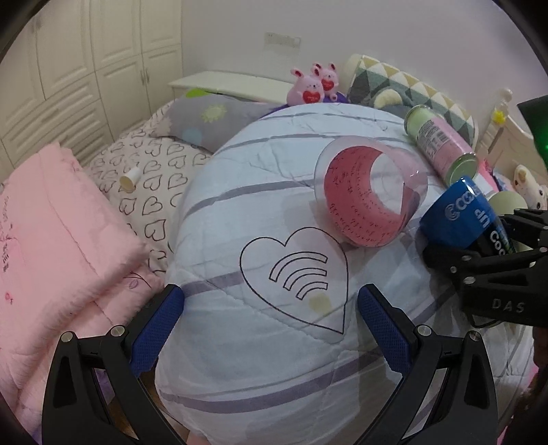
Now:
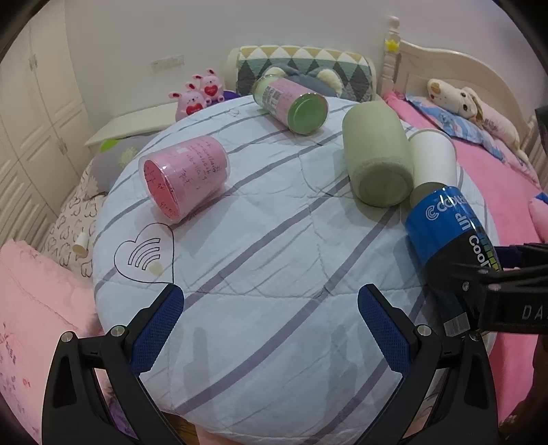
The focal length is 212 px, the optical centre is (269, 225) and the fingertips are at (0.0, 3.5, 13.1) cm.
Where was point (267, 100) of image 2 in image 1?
[427, 134]
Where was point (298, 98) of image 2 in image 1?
[467, 155]
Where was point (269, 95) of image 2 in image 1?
[432, 131]
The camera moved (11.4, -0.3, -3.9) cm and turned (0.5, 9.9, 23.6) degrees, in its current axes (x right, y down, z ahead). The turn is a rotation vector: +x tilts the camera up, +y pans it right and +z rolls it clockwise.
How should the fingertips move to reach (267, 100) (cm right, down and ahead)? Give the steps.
Same point in image 1: (427, 134)
Lens distortion: too large to triangulate
Depth by eye: about 27.9 cm
Right of the camera: about -0.3 cm
Down from the camera: about -18.8 cm
Offset = (right, down, depth) - fingertips = (-0.3, -18.8, 27.9) - (0.0, 3.5, 13.1) = (-0.3, -22.3, 14.8) cm
Between the fingers? no
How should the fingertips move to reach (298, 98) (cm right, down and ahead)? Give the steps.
Same point in image 1: (467, 155)
Lens distortion: too large to triangulate
Depth by eye: about 23.0 cm
Right of the camera: about 3.7 cm
Down from the camera: about -16.0 cm
Offset = (right, down, depth) - fingertips = (3.7, -16.0, 23.0) - (0.0, 3.5, 13.1) = (3.7, -19.5, 9.9) cm
Between the fingers? no
